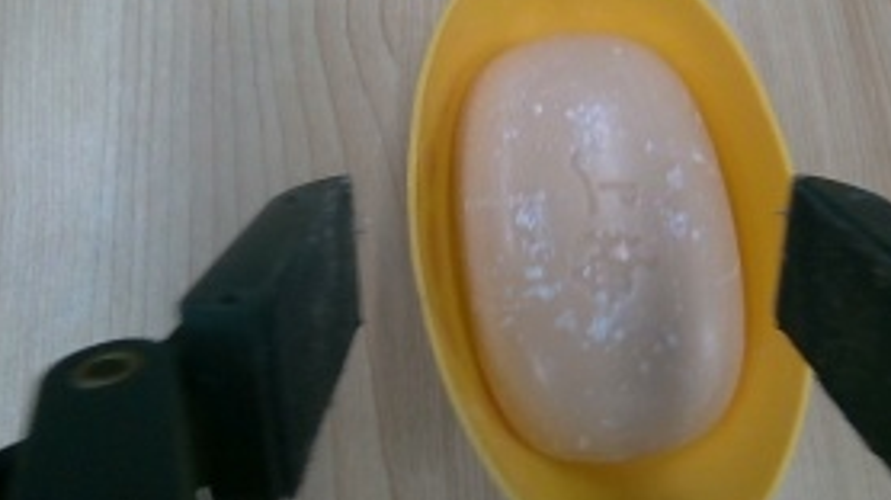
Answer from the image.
If the pale beige oval soap bar were pushed to the right in the image, would it end up nearer the photo's centre?
No
Which side edge, left or right, would the pale beige oval soap bar leave the frame through if it took the longest horizontal path out?
Left
